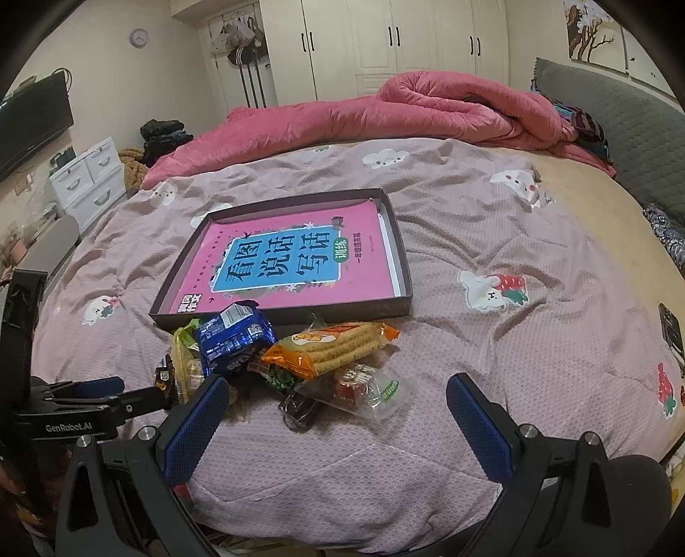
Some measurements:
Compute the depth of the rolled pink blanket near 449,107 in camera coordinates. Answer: 67.4 centimetres
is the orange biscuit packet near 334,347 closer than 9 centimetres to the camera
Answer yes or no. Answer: no
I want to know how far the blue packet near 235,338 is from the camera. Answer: 19.3 centimetres
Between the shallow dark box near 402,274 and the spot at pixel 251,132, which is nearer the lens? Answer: the shallow dark box near 402,274
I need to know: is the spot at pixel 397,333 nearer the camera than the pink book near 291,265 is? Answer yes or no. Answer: yes
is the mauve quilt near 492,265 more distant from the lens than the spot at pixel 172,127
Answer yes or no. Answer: no
